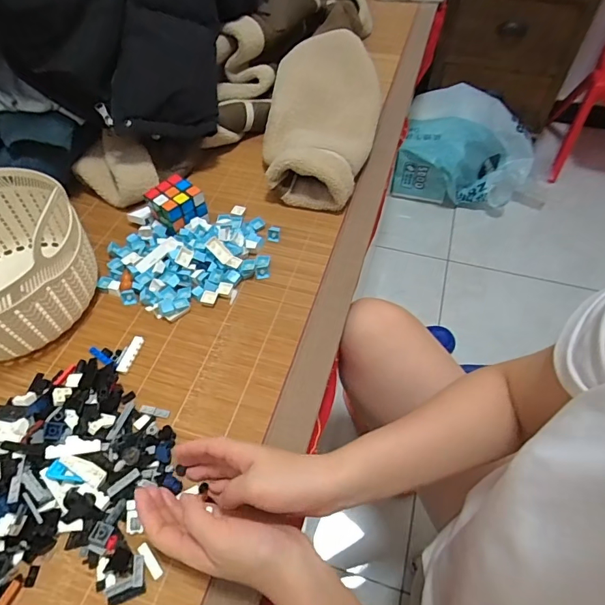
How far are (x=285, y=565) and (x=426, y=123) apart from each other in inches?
51.57

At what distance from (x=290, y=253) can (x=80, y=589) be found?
0.44 m

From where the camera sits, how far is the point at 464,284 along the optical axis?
119.3 cm

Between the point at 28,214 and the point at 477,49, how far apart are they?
132.4cm

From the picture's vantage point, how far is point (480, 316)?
3.687 feet

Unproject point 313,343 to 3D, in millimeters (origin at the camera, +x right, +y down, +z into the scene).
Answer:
(14, 51, 529)

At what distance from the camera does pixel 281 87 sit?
2.473 ft

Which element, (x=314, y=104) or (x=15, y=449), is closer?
(x=15, y=449)

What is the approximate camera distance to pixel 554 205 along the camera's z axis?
1.40 metres

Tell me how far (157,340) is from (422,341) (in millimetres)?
330

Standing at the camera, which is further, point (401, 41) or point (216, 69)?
point (401, 41)

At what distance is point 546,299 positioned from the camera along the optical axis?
115.4cm

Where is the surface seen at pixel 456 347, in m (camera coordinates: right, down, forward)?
(0.383, 0.111, 1.069)

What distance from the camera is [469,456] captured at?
0.39 metres

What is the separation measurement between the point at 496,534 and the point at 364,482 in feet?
0.33

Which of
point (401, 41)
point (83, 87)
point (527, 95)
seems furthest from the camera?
point (527, 95)

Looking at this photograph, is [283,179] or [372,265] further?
[372,265]

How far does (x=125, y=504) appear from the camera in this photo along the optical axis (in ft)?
1.34

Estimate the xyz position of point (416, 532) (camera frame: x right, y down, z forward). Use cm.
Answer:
(21.5, 43.1, 80.7)

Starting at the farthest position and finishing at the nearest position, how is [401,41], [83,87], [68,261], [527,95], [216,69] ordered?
[527,95]
[401,41]
[216,69]
[83,87]
[68,261]

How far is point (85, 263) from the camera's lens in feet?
1.71

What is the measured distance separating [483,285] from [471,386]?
864 mm

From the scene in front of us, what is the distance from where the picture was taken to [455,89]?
4.532 ft
